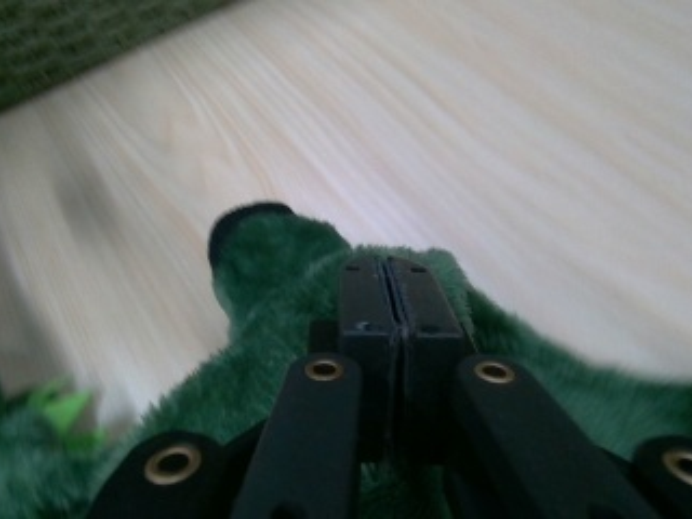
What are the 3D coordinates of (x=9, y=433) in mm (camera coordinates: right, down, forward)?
(-97, 50, 133)

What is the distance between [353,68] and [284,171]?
84 mm

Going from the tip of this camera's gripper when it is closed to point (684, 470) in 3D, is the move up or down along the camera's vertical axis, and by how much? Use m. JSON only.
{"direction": "down", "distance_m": 0.018}

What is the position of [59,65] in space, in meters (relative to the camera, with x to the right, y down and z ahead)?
(-0.170, -0.115, 0.273)

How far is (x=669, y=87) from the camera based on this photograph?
0.823 ft

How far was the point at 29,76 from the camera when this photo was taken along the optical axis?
267 millimetres

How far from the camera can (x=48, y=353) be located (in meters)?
0.197

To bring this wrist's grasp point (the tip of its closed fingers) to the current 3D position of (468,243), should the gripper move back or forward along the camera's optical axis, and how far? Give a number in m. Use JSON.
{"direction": "forward", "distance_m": 0.098}

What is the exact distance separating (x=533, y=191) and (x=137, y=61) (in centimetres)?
24.6

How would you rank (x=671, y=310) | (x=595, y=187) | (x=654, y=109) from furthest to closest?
(x=654, y=109), (x=595, y=187), (x=671, y=310)

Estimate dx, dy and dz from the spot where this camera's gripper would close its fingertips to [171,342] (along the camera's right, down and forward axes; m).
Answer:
(-0.079, 0.029, 0.083)

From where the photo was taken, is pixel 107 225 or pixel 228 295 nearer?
pixel 228 295

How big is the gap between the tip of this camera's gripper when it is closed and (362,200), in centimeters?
11.8

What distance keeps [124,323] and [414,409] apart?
0.164 meters

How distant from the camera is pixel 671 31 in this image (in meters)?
0.272

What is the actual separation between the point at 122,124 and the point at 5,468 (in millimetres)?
196

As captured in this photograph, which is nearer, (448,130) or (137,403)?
(137,403)

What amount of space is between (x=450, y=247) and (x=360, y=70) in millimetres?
127

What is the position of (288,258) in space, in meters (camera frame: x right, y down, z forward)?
(-0.020, 0.000, 0.162)

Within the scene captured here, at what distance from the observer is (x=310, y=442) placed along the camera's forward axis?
0.180 ft

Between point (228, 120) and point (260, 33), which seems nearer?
point (228, 120)

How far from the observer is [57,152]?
25.5 cm

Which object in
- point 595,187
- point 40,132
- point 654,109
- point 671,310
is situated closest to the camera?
point 671,310

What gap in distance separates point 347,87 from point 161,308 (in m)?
0.156

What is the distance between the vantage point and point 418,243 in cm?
21.3

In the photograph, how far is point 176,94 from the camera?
0.272m

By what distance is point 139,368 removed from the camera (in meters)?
0.191
